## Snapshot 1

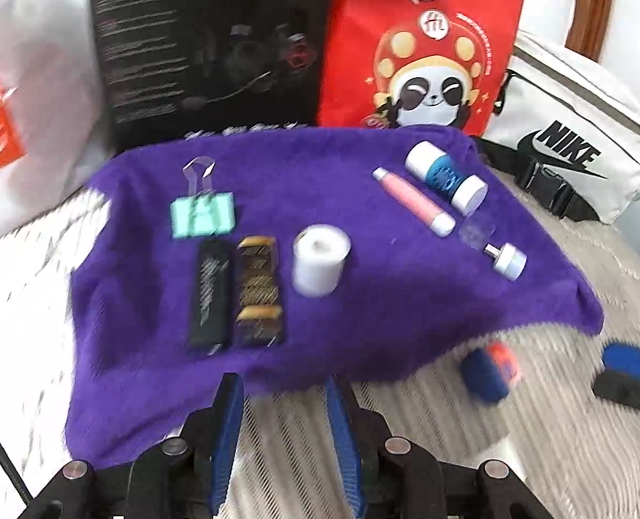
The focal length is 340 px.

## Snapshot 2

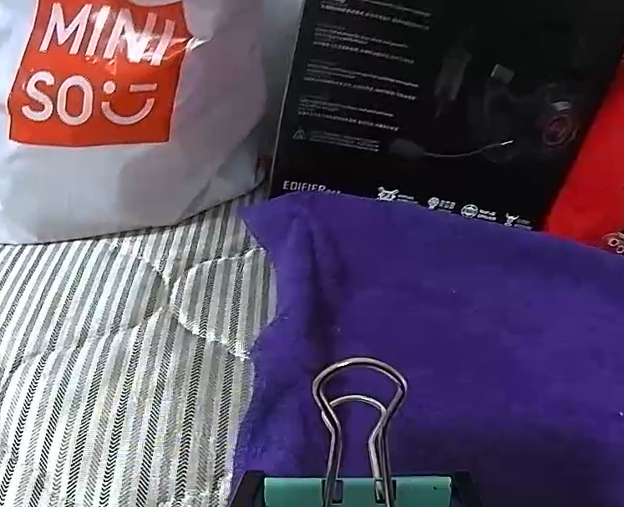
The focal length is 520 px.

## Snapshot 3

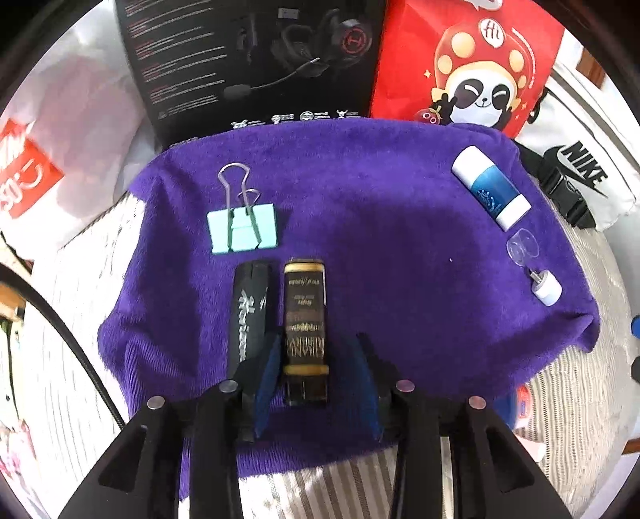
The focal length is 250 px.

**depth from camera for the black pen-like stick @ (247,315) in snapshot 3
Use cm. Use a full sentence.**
The distance between the lens and the black pen-like stick @ (247,315) in snapshot 3 is 12.2 centimetres.

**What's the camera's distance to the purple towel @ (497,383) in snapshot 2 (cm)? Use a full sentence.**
The purple towel @ (497,383) in snapshot 2 sits 25.3 centimetres from the camera.

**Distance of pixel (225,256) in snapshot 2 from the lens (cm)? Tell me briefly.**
The camera depth at pixel (225,256) in snapshot 2 is 30.8 centimetres.

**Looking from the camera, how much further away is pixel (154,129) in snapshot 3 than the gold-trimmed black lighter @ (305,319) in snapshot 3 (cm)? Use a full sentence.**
Subtracting the depth of the gold-trimmed black lighter @ (305,319) in snapshot 3 from that of pixel (154,129) in snapshot 3 gives 3.4 centimetres.

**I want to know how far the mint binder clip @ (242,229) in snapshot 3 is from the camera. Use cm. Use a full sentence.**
The range from the camera to the mint binder clip @ (242,229) in snapshot 3 is 14.2 centimetres.

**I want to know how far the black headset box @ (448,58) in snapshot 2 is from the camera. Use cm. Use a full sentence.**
Looking through the camera, the black headset box @ (448,58) in snapshot 2 is about 29.3 centimetres away.

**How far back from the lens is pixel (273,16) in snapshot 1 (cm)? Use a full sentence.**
The distance from the camera to pixel (273,16) in snapshot 1 is 23.4 centimetres.

